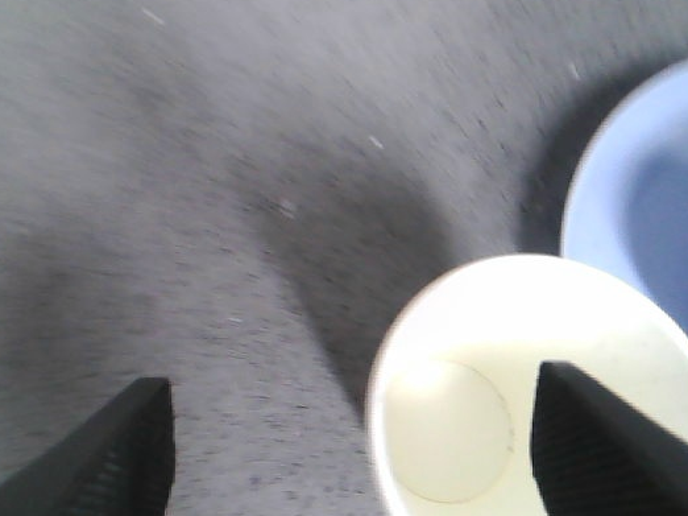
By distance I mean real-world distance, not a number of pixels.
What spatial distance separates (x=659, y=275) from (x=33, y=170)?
293mm

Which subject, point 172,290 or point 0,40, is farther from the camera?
point 0,40

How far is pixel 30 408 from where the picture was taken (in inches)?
11.01

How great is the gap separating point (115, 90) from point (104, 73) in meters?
0.01

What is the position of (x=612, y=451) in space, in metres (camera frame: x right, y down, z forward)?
(0.037, 0.027, 0.091)

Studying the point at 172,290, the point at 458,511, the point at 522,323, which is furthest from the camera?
the point at 172,290

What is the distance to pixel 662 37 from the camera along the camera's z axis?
342 mm

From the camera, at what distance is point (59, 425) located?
10.96 inches

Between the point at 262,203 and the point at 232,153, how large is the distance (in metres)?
0.03

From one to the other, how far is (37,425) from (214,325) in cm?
8.2

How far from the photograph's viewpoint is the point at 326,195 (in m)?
0.31

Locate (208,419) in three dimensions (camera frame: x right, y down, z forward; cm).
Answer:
(-5.8, 6.9, 28.2)

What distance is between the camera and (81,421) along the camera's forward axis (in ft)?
0.92

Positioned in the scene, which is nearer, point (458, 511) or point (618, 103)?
point (458, 511)

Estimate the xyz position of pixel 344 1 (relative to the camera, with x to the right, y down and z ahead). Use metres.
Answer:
(0.000, -0.133, 0.340)

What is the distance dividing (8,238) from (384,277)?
0.17 m

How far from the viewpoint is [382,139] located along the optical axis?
32.0 cm

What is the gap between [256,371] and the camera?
28.8 cm

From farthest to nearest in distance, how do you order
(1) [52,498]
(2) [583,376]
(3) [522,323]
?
(3) [522,323]
(2) [583,376]
(1) [52,498]

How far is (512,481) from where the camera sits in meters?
0.27

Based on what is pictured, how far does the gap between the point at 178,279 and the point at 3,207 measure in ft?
0.28

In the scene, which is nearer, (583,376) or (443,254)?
(583,376)

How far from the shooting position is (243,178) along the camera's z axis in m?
0.31
